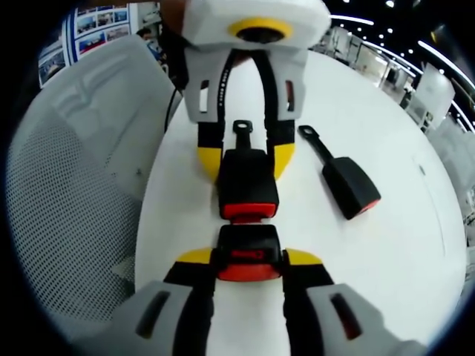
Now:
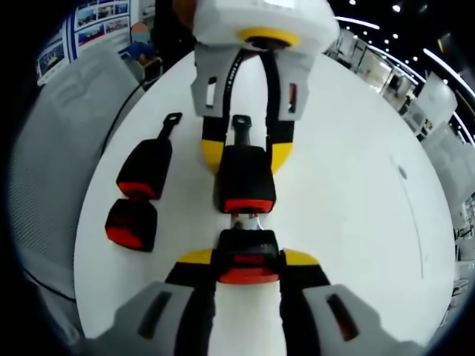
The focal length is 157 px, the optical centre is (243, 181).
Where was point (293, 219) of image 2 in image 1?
[374, 217]
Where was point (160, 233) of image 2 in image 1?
hidden
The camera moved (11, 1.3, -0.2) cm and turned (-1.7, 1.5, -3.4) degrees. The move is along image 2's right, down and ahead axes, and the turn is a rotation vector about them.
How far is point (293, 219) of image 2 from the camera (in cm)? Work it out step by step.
In image 1: (374, 217)
Lens distortion: too large to triangulate
Depth ~ 15.4 cm
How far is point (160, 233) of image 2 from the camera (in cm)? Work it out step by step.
In image 1: hidden, so can't triangulate
Depth ~ 13.3 cm
